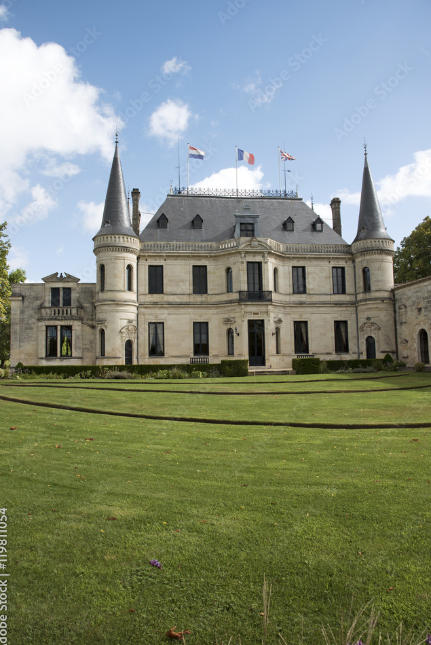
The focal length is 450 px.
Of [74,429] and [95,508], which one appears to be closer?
[95,508]

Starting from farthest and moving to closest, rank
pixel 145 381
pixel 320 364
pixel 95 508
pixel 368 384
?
1. pixel 320 364
2. pixel 145 381
3. pixel 368 384
4. pixel 95 508

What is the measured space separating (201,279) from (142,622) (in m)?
35.0

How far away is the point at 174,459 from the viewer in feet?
23.9

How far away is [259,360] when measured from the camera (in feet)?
117

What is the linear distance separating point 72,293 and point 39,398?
23.5 meters

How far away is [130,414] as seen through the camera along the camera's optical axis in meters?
12.0

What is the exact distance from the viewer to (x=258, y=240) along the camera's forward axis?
3586 cm

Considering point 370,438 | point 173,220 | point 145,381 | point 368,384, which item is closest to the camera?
point 370,438

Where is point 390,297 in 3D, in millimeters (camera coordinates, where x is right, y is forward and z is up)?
(14687, 37462, 2084)

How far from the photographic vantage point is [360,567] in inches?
152

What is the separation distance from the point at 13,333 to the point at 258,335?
20.1 metres

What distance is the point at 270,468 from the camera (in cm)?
674

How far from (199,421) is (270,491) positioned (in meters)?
5.51

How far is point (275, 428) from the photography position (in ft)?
33.2

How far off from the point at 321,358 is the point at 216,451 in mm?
31525

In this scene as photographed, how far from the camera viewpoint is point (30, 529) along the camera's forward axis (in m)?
4.56

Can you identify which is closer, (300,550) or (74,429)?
(300,550)

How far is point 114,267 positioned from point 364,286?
21.0m

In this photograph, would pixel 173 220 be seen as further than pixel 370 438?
Yes

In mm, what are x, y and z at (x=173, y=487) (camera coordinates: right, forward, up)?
(-553, 5858, -2161)

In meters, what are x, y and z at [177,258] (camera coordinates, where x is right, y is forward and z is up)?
(-3.17, 37.24, 5.36)

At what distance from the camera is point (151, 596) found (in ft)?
11.5
